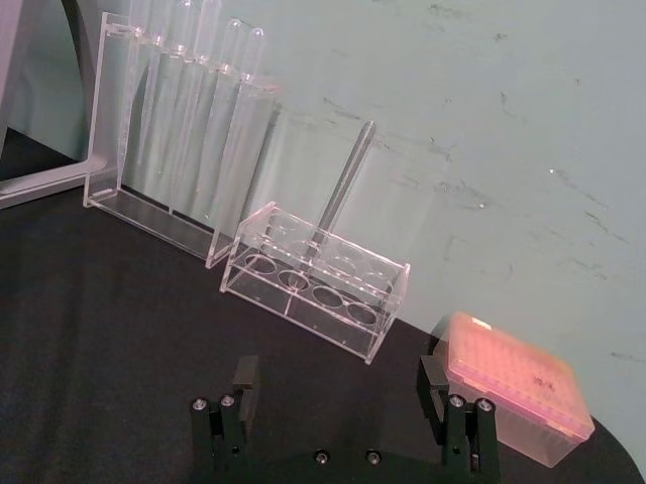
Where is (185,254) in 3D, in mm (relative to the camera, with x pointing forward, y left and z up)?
(402, 137, -13)

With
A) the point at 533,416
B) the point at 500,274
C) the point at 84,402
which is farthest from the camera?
the point at 500,274

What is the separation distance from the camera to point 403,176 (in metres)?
0.385

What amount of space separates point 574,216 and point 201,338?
13.41 inches

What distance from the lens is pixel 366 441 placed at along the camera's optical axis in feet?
0.964

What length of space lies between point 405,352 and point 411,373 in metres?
0.026

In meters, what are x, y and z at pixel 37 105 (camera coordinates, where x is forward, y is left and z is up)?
(0.480, 0.344, 0.167)

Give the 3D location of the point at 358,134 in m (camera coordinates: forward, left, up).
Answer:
(0.383, -0.037, 0.104)

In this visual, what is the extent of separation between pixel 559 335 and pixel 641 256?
0.340 feet

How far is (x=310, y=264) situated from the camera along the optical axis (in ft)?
1.373

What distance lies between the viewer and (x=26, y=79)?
0.473m

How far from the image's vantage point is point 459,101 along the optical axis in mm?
346

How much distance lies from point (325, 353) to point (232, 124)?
244 millimetres

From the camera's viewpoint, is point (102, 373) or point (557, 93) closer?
point (102, 373)

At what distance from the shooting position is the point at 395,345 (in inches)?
15.69

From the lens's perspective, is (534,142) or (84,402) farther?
(534,142)

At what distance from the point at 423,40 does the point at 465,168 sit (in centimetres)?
11.8

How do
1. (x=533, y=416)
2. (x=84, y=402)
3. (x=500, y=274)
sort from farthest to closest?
(x=500, y=274), (x=533, y=416), (x=84, y=402)

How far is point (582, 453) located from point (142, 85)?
56.4 cm

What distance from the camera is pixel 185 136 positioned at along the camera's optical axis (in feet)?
1.426

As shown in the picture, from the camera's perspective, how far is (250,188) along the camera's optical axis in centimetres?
43.7

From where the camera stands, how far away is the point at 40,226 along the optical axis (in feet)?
1.181

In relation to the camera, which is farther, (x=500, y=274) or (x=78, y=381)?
(x=500, y=274)
